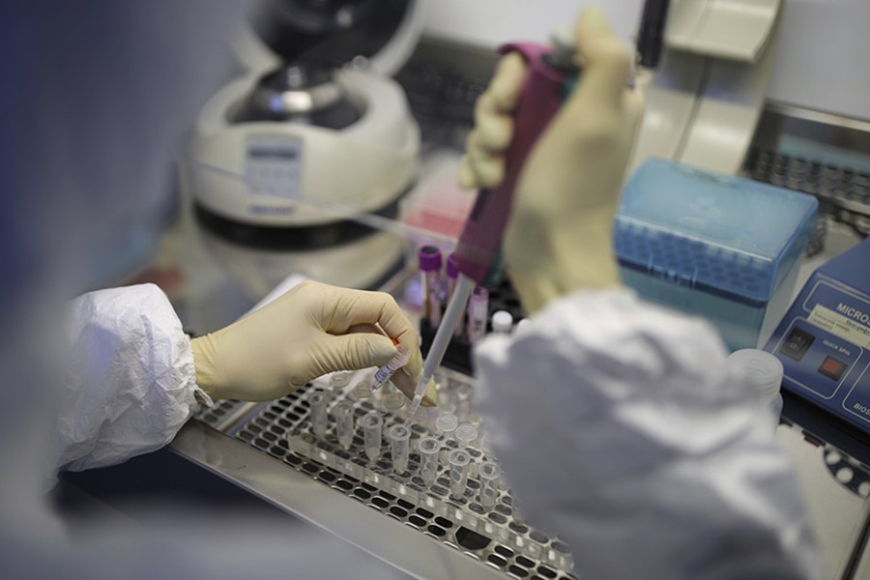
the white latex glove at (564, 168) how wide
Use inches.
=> Around 3.3 inches across.
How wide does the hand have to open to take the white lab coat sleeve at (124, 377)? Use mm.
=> Close to 119 millimeters.
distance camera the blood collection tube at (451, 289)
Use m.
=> 0.819 meters, roughly.
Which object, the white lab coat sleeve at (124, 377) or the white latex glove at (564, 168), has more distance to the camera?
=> It would be the white lab coat sleeve.
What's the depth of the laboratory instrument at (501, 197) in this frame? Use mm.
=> 669 millimeters from the camera.
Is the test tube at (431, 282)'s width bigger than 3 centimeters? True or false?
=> false
